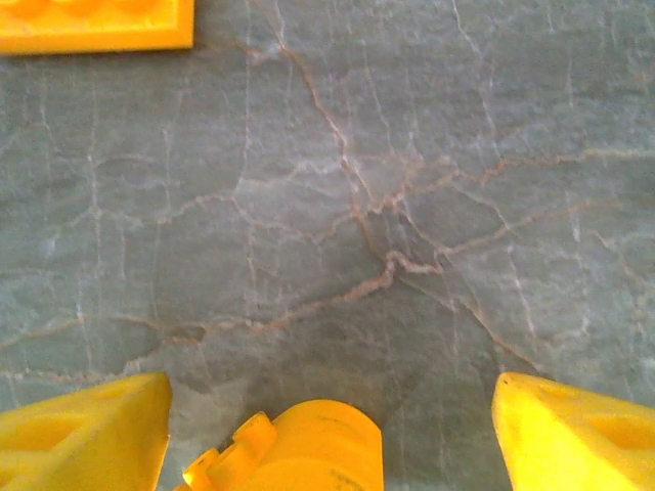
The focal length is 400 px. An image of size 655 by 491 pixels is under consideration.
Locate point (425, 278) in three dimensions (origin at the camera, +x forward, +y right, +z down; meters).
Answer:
(0.103, 0.024, 0.009)

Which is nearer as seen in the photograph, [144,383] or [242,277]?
[144,383]

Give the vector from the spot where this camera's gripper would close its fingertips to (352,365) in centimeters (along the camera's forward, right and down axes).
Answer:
(1.1, 0.5, -0.3)

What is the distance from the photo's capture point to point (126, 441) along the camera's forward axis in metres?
0.074

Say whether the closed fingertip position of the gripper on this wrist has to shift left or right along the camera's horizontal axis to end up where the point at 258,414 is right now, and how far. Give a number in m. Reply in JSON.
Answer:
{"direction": "left", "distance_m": 0.018}

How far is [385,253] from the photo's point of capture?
0.341ft

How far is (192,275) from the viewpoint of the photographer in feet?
0.358

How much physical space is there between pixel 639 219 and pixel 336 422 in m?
0.089

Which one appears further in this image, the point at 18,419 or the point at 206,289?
the point at 206,289

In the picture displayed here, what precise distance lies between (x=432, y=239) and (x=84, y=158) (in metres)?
0.100

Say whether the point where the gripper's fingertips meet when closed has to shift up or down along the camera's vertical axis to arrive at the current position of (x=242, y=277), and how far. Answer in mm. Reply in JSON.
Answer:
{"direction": "up", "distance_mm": 26}

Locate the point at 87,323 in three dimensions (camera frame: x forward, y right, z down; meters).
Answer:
(0.112, -0.069, 0.023)

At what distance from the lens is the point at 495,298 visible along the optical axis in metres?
0.101

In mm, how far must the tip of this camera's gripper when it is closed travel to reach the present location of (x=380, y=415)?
18

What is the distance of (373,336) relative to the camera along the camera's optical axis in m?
0.104

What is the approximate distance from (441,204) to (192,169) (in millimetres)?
68

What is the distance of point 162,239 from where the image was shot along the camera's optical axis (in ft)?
0.362

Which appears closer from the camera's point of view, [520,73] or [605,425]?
[605,425]

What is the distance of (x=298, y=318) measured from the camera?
0.106 meters

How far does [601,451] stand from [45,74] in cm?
15.8

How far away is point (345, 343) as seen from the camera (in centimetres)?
10.4

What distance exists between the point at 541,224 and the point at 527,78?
0.038 m

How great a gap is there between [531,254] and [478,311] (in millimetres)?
20

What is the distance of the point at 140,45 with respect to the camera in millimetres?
105

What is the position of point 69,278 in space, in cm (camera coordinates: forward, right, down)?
(11.3, -7.5, 1.0)
